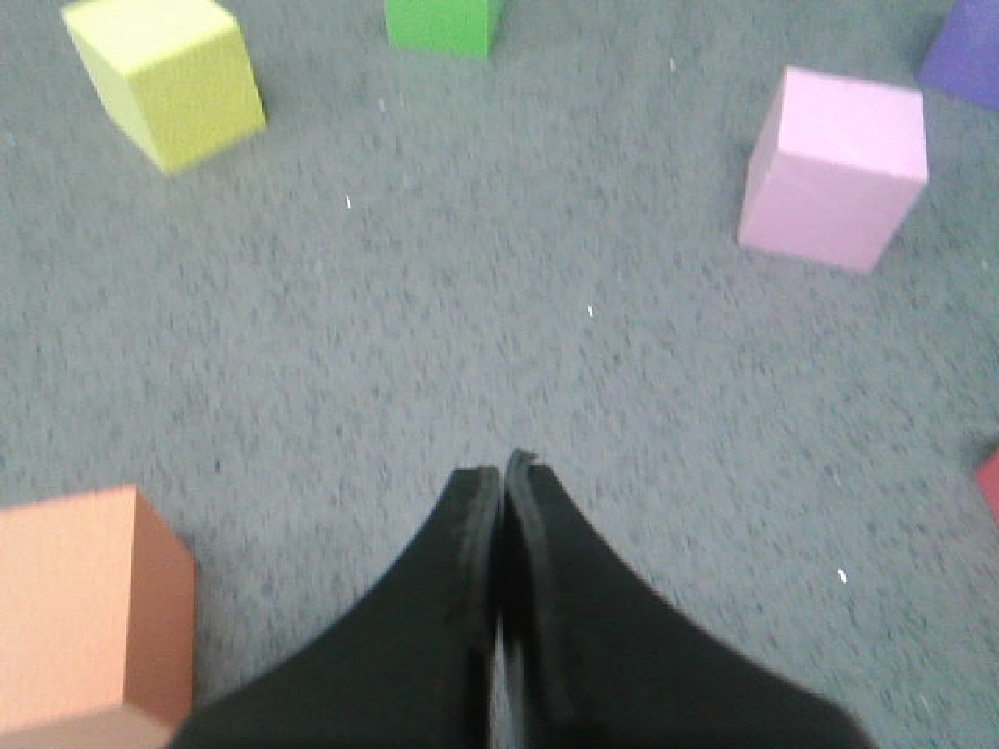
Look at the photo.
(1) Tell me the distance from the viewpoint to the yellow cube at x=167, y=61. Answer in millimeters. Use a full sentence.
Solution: The yellow cube at x=167, y=61 sits 356 mm from the camera.
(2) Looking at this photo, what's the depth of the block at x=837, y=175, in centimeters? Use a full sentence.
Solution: The depth of the block at x=837, y=175 is 33.0 cm.
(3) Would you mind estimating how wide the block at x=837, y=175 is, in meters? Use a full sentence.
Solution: Edge to edge, the block at x=837, y=175 spans 0.079 m.
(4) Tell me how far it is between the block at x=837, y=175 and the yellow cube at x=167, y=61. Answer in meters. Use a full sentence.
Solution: The block at x=837, y=175 and the yellow cube at x=167, y=61 sit about 0.305 m from each other.
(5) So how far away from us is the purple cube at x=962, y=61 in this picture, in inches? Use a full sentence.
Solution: The purple cube at x=962, y=61 has a depth from the camera of 17.1 in.
